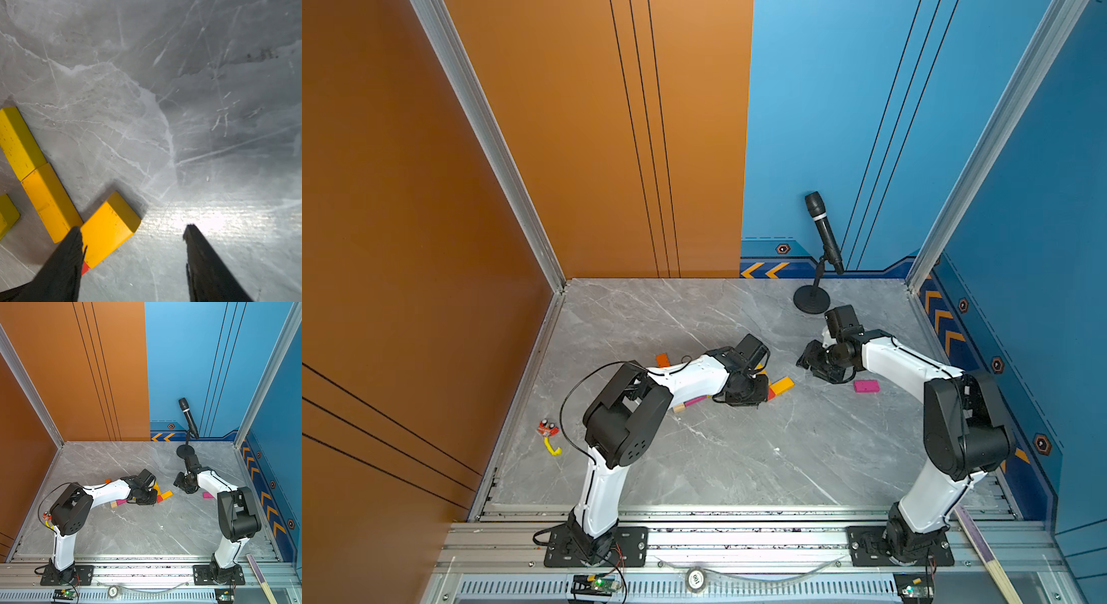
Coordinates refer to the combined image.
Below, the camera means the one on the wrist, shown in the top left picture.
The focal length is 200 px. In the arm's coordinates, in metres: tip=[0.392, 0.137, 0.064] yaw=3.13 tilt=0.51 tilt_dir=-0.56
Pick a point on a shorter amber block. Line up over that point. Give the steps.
Shorter amber block: pixel (108, 228)
Where the gripper would land: (168, 186)
Gap right in the picture ≈ -0.041 m
Gap up in the picture ≈ -0.034 m
Picture right, in the arm's axes = (cos(yaw), sin(yaw)) = (cos(3.13), sin(3.13)) = (-1.000, 0.012)
Picture up, in the arm's axes = (-sin(yaw), cos(yaw)) = (-0.012, -1.000)
Move = gap right * picture right + gap up * picture up = -0.041 * (-1.000, 0.012) + (-0.034) * (-0.012, -1.000) = (0.041, 0.034) m
Target = tip + move = (0.392, 0.137) + (0.041, 0.034) = (0.433, 0.171) m
Length of the move = sqrt(0.041^2 + 0.034^2) = 0.053 m
Lined up before moving (within 0.02 m)? 0.053 >= 0.02, so no
